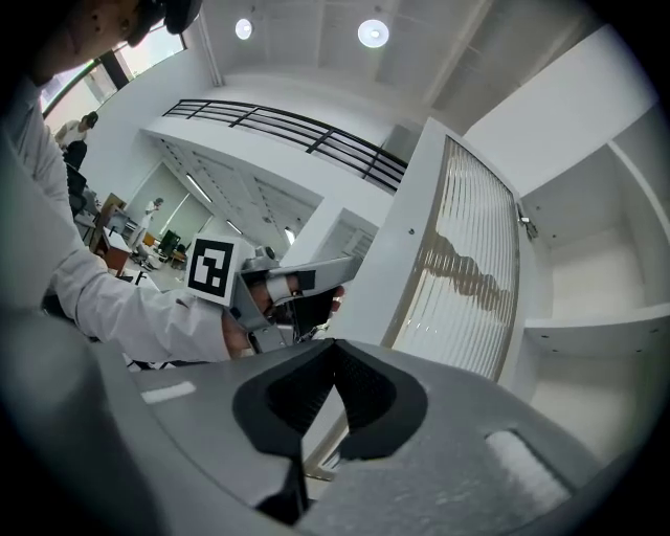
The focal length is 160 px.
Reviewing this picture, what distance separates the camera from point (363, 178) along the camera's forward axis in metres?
1.828

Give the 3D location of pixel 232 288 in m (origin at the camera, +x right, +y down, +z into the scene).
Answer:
(-0.092, 0.022, 0.127)

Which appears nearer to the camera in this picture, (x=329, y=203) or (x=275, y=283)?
(x=275, y=283)

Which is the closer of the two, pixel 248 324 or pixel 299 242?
pixel 248 324

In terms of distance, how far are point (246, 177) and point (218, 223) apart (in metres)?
4.631

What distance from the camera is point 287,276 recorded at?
0.490 feet

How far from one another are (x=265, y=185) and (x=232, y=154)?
0.775 m

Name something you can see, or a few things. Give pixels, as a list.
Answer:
- ribbed glass (461, 251)

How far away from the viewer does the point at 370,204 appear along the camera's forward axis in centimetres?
147.5

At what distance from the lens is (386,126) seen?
7.987 feet

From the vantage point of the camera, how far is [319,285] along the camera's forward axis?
0.152m

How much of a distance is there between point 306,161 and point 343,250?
1435mm

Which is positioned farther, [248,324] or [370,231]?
[370,231]

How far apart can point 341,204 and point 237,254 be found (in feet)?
4.667

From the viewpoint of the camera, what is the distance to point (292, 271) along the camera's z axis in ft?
0.484

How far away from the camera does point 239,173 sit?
71.10 inches

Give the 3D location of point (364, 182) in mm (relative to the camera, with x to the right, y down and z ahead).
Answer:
(301, -834, 1516)

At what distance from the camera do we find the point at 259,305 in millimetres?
146
